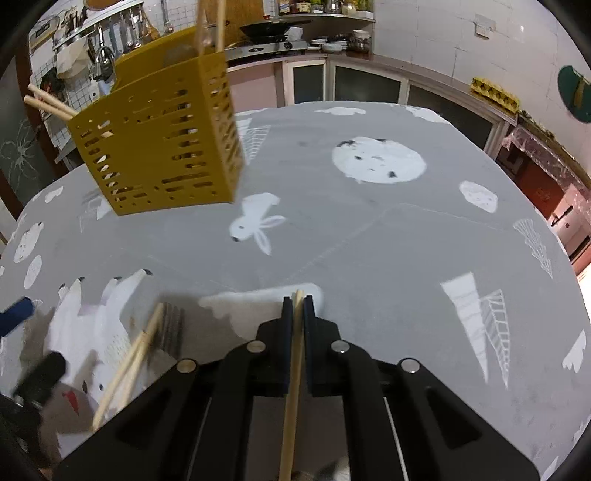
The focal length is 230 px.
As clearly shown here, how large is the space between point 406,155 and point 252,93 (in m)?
1.099

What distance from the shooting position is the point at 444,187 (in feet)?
0.663

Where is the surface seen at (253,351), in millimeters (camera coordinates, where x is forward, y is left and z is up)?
(76, 16, -40)

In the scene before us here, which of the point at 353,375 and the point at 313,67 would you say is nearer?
the point at 353,375

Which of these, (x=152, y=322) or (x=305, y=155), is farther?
(x=305, y=155)

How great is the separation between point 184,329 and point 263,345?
0.079 meters

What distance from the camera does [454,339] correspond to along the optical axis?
112 mm

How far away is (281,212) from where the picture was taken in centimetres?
18.4

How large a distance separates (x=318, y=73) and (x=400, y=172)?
129.4 cm

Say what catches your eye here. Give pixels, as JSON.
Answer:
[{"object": "single chopstick", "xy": [293, 370]}]

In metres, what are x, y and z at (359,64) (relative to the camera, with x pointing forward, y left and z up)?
(0.920, -0.342, 0.966)

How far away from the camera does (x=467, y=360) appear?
101 millimetres

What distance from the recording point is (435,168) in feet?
0.733

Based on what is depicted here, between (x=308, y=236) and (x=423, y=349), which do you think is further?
(x=308, y=236)

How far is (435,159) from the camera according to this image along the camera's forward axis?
0.769 feet

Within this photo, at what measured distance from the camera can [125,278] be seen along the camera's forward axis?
0.150 meters

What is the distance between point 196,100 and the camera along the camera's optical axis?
124 mm

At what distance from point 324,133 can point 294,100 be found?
113.5 centimetres
